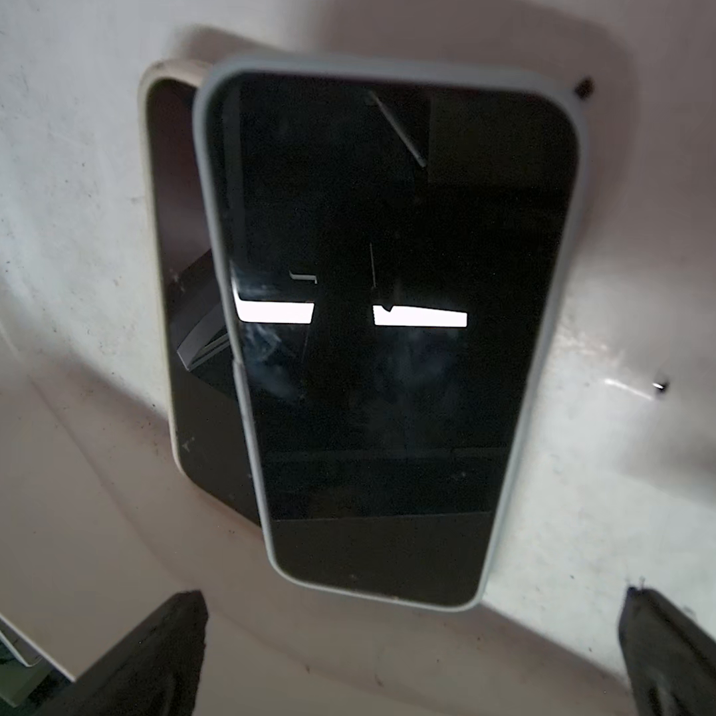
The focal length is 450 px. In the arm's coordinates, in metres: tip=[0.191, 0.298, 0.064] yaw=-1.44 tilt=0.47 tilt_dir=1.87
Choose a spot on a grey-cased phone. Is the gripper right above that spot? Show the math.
Grey-cased phone: at (383, 318)
Spot straight below the gripper: (472, 493)
Error right in the picture ≈ -0.022 m
Error up in the picture ≈ 0.048 m
Picture right, in the arm's axes = (cos(yaw), sin(yaw)) = (cos(-1.44), sin(-1.44)) = (0.130, -0.991)
Picture up, in the arm's axes = (-sin(yaw), cos(yaw)) = (0.991, 0.130)
Move = error right * picture right + error up * picture up = -0.022 * (0.130, -0.991) + 0.048 * (0.991, 0.130) = (0.045, 0.028) m
Goal = tip + move = (0.191, 0.298) + (0.045, 0.028) = (0.236, 0.326) m
Distance to move = sqrt(0.045^2 + 0.028^2) = 0.053 m
Lined up (within 0.02 m)? 0.053 >= 0.02, so no
